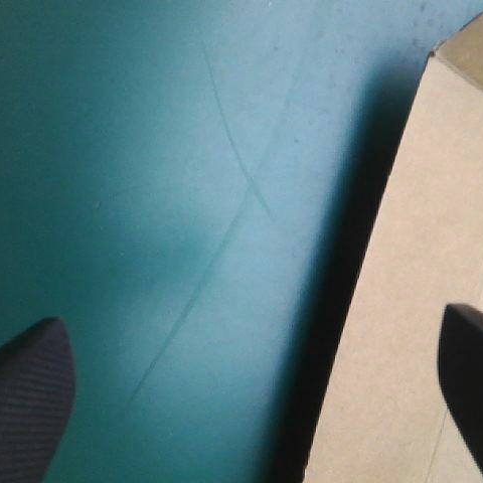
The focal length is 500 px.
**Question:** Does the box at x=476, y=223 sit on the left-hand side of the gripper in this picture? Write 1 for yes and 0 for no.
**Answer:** 0

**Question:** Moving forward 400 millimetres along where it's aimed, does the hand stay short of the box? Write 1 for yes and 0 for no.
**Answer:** 0

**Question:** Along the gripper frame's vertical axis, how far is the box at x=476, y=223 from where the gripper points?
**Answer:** 42 millimetres down

